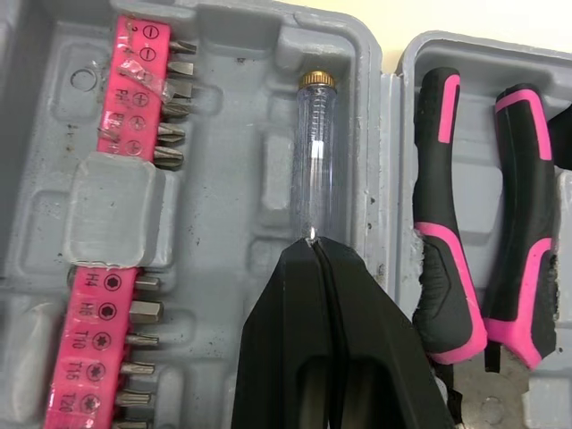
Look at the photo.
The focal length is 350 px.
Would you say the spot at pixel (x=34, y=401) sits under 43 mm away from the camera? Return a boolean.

False

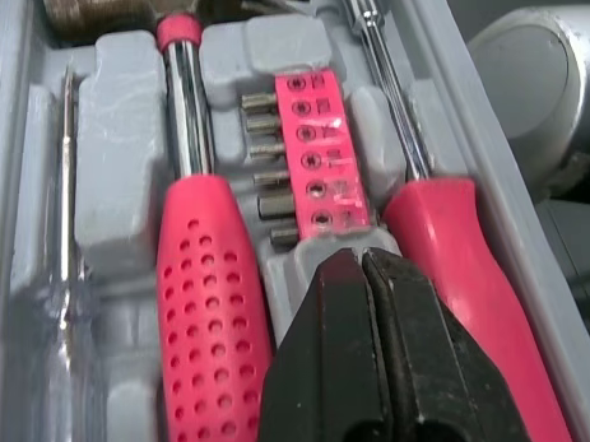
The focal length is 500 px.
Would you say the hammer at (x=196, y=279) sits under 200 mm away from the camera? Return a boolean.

True

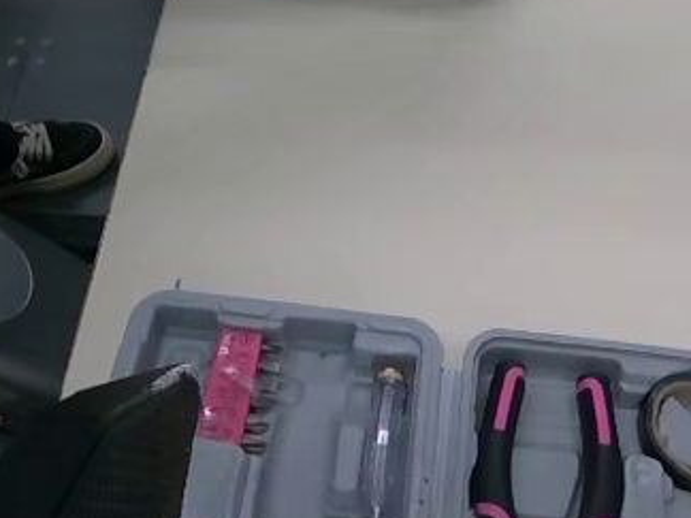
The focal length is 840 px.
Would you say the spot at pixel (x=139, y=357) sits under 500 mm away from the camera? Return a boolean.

True

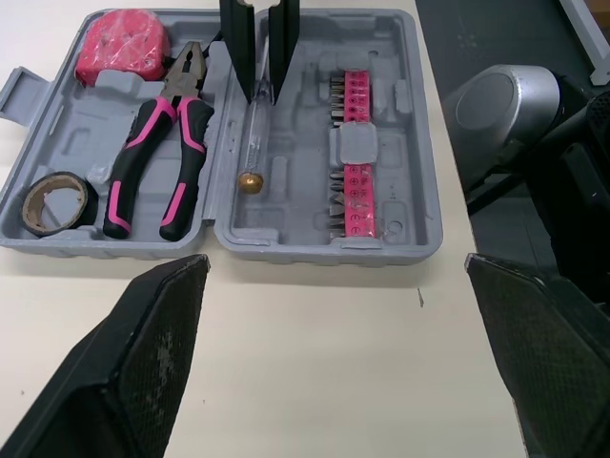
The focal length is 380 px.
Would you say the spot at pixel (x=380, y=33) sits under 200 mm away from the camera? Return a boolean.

False

